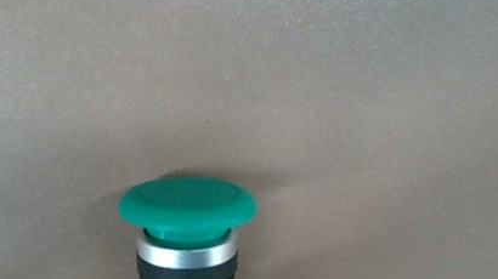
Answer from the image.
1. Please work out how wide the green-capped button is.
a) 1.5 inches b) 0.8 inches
a
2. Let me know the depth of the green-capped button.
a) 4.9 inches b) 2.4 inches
a
